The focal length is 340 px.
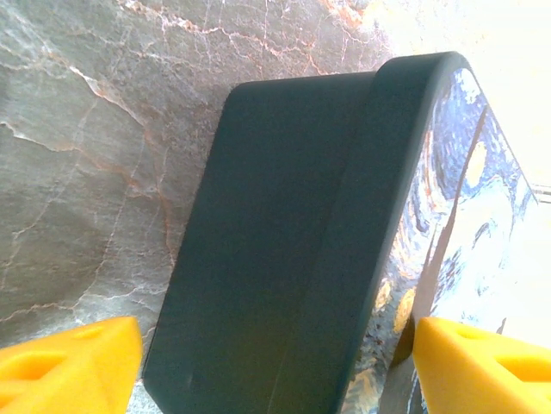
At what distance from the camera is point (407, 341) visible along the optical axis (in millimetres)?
89

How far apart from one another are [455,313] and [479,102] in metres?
0.068

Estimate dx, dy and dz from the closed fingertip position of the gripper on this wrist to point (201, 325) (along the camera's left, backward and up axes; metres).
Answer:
(0.023, -0.010, -0.001)

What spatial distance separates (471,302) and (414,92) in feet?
0.286

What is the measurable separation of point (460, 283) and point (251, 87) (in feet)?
0.308

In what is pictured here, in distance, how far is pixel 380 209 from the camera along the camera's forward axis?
7.3cm

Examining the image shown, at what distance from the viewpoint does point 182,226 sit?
0.121 meters

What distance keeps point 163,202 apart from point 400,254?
0.077 meters

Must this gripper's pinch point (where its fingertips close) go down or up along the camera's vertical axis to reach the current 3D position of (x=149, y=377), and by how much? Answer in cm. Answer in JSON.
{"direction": "down", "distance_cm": 2.3}

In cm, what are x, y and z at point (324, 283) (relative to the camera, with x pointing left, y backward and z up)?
(-1.2, -7.8, -1.7)

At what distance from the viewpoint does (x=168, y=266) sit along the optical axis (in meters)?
0.120

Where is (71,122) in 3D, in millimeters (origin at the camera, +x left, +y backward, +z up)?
(54, -91, 23)

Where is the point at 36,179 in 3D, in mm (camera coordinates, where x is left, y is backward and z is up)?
(62, -88, 7)

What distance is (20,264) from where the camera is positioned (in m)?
0.089

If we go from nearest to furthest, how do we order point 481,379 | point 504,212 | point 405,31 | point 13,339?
point 481,379 < point 13,339 < point 504,212 < point 405,31

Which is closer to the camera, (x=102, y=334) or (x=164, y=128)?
(x=102, y=334)

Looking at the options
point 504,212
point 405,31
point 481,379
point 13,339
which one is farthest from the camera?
point 405,31

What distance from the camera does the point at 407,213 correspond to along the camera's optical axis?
73 mm

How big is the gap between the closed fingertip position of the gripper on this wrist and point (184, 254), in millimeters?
43

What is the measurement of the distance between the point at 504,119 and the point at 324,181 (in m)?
0.393

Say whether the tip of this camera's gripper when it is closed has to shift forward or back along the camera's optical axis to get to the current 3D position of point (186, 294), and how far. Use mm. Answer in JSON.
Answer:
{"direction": "forward", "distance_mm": 18}

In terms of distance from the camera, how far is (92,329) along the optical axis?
0.269 ft

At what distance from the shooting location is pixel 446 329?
81mm

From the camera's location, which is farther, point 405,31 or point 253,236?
point 405,31

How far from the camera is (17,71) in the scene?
81 mm

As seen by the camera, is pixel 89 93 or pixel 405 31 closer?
pixel 89 93

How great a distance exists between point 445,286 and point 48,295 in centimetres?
11.5
